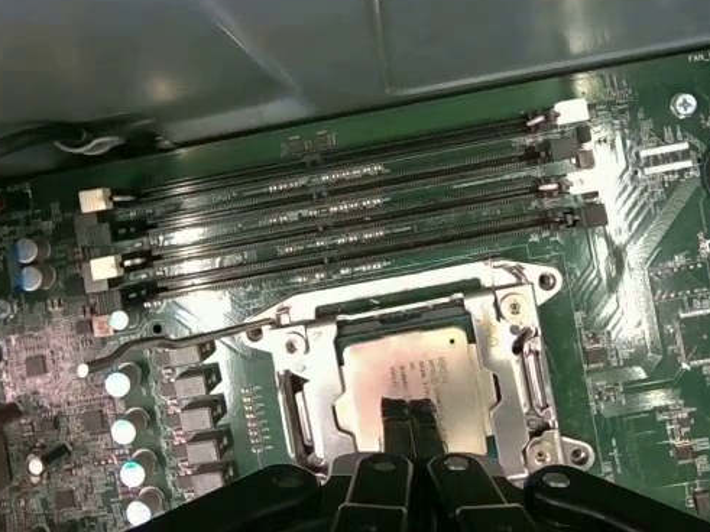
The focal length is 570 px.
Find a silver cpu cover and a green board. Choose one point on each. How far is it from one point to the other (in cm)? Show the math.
Silver cpu cover: pixel (451, 337), depth: about 17.3 cm
Green board: pixel (696, 291), depth: about 17.8 cm
Difference across the image: about 7.9 cm
Depth difference = 17.8 - 17.3 = 0.5 cm
Straight-line distance = sqrt(difference across the image^2 + depth difference^2) = sqrt(7.9^2 + 0.5^2) = 7.9 cm
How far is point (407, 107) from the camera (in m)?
0.181
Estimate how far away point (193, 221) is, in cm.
18.4
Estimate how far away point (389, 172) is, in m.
0.181
